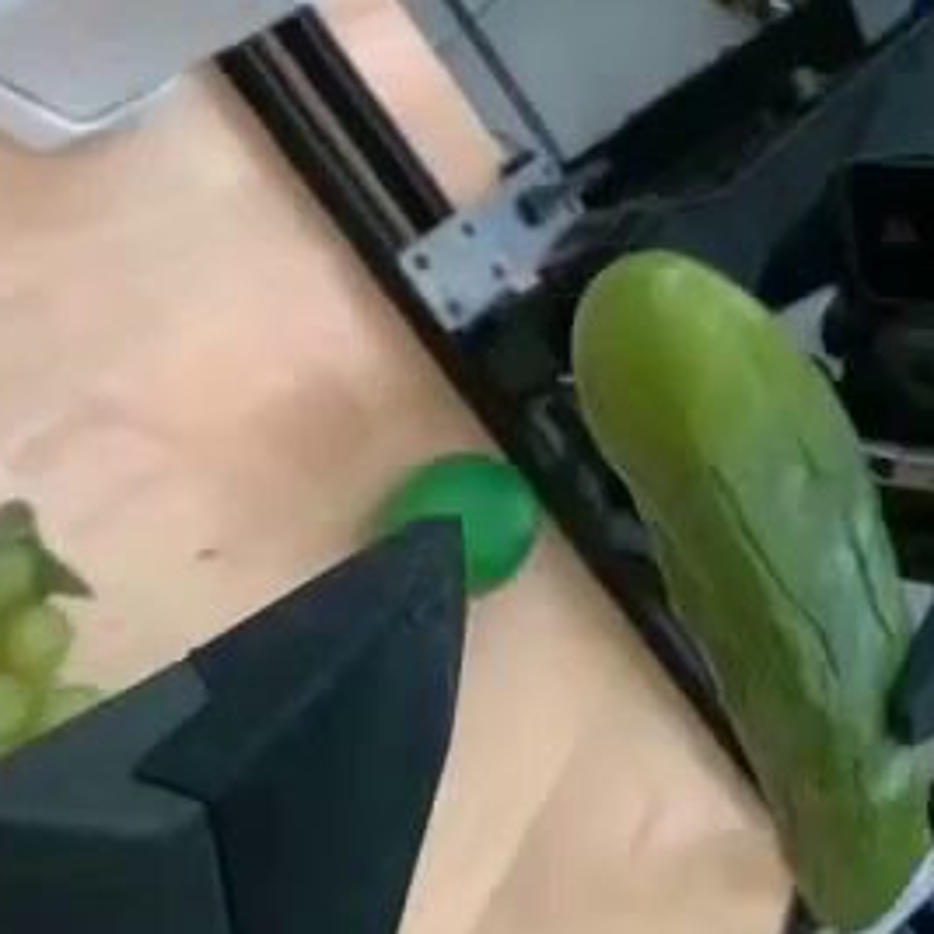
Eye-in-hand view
Q1. Is the cucumber seen at (711, 407) small enough across to fit a 9.1 centimetres opening?
A) No
B) Yes
A1. B)

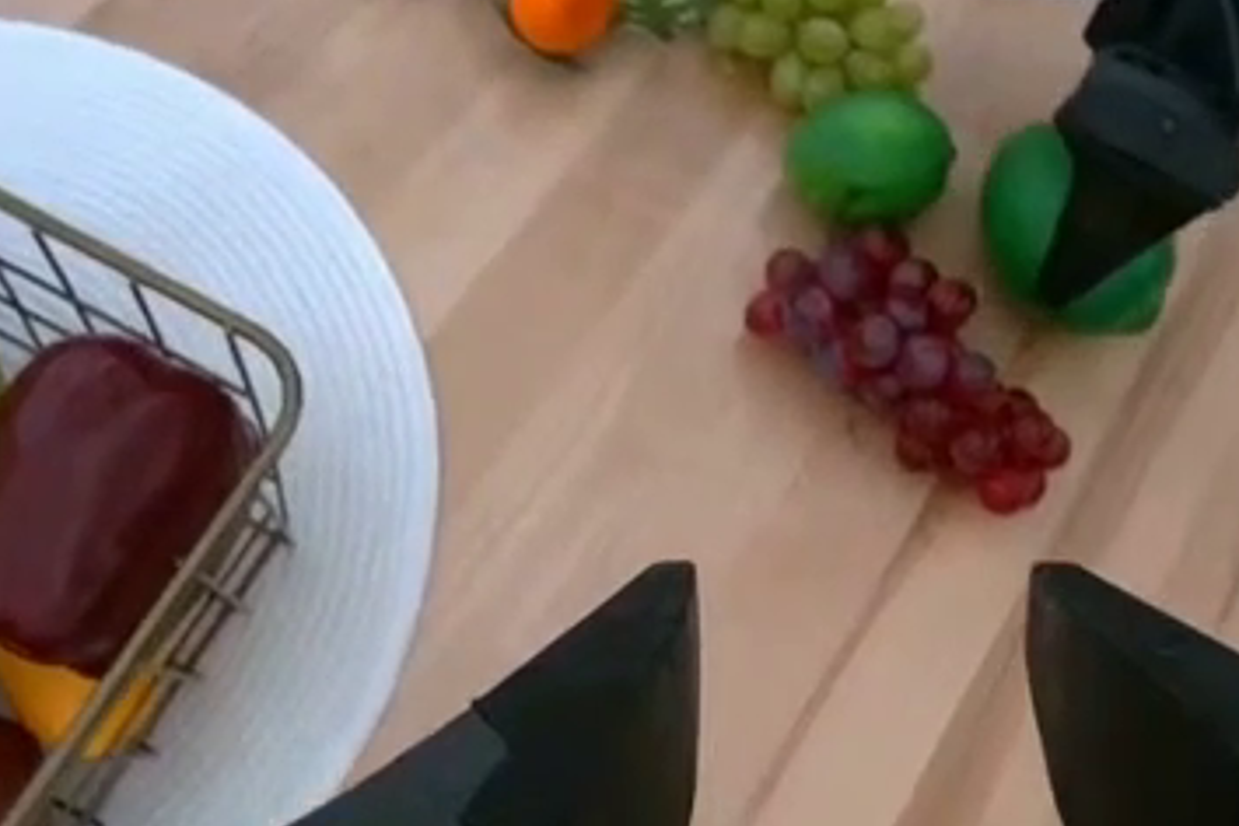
Q2. Is the fruit seen at (866, 148) small enough across to fit a 8.3 centimetres opening?
A) No
B) Yes
A2. B)

